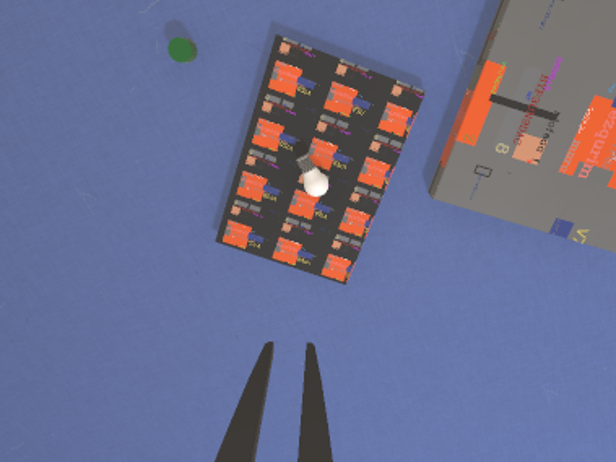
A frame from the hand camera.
How far is the cap at (182, 49) from me, looking through this camera? 39.1 cm.
Which of these two is further from the camera: the box at (577, 100), pixel (460, 344)? Pixel (460, 344).
Along the viewing direction, how far away is the book at (338, 140)? 41.2 cm.
Between the box at (577, 100) and the book at (338, 140), how far is it? 21.3 cm.
From this vantage point, how far off is the bulb at (312, 178)? 40.6 cm.
